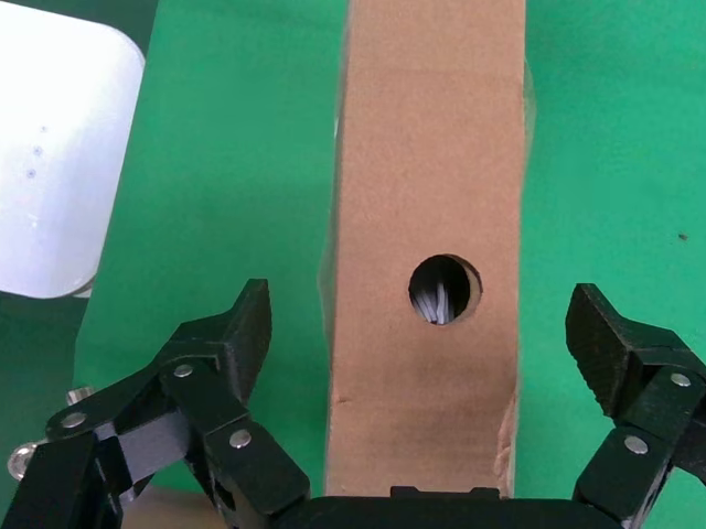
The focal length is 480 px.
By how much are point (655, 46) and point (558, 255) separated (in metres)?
0.206

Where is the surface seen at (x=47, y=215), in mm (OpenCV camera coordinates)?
(-260, -42, 432)

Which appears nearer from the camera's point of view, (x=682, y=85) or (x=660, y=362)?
(x=660, y=362)

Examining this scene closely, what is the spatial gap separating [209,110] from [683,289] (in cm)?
42.4

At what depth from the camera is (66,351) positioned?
44.3 centimetres

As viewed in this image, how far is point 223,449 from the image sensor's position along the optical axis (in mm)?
83

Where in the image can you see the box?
(424,165)

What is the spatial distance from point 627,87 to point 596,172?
0.268 feet

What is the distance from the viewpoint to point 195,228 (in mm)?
408

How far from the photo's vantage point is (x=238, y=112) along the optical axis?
1.369 feet

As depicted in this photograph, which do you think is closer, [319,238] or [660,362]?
[660,362]

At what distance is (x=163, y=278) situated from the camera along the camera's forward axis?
405 millimetres

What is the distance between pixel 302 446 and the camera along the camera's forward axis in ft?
1.213

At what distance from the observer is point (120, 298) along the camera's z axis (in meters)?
0.408

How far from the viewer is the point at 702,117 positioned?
0.389m

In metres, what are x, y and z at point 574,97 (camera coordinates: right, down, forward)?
(0.192, -0.145, 0.403)

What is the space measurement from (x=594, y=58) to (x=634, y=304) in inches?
8.51
